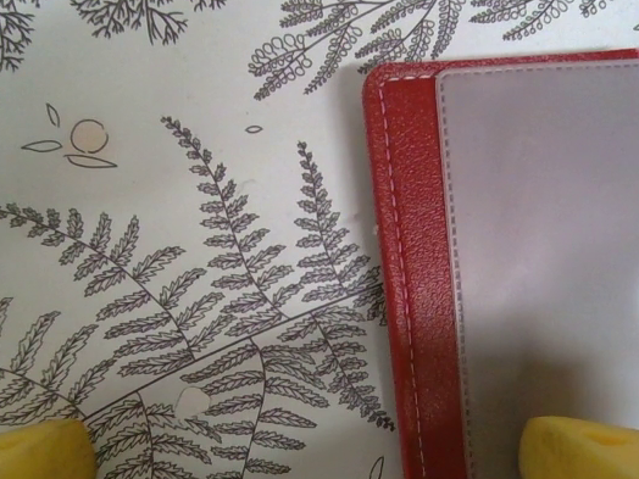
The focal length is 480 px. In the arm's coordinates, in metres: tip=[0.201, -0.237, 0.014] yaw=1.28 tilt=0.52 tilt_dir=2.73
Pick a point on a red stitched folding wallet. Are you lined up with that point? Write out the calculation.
Red stitched folding wallet: at (406, 274)
Going straight down, the gripper lands at: (320, 432)
Error right in the image ≈ 0.017 m
Error up in the image ≈ 0.031 m
Image right, in the arm's axes = (cos(yaw), sin(yaw)) = (cos(1.28), sin(1.28)) = (0.287, 0.958)
Image up, in the arm's axes = (-sin(yaw), cos(yaw)) = (-0.958, 0.287)
Move = error right · image right + error up · image up = 0.017 · (0.287, 0.958) + 0.031 · (-0.958, 0.287) = (-0.025, 0.025) m
Goal = tip + move = (0.201, -0.237) + (-0.025, 0.025) = (0.176, -0.212) m
Length of the move = √((-0.025)² + 0.025²) = 0.035 m
Lined up (within 0.02 m)? 0.035 ≥ 0.02, so no
